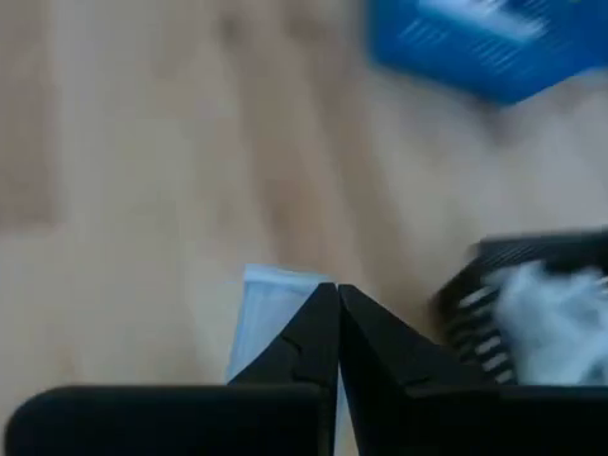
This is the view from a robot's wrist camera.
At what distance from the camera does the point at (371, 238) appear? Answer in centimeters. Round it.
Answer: 22cm, roughly.
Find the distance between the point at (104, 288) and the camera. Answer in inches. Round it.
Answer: That's 6in.
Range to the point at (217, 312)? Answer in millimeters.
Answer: About 174mm from the camera.
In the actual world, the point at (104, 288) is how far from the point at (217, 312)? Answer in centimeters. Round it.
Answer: It comes to 5cm.
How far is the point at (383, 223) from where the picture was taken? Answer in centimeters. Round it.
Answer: Roughly 22cm from the viewpoint.
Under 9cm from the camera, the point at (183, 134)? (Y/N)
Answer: N.
